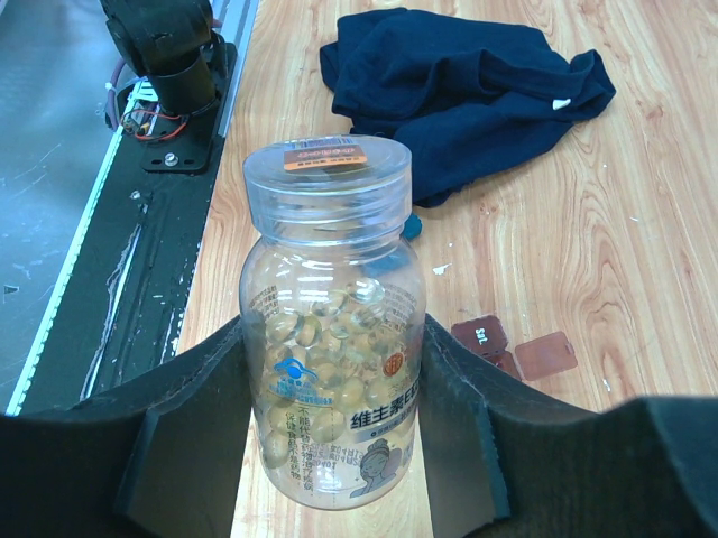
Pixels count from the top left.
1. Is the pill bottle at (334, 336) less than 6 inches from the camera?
yes
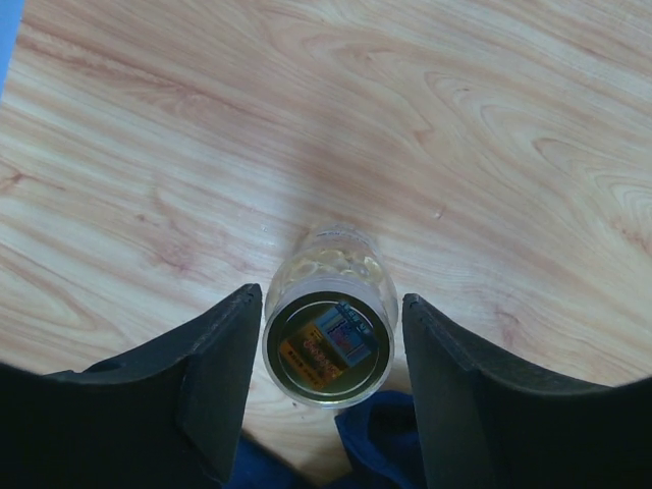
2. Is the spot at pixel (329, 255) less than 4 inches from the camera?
no
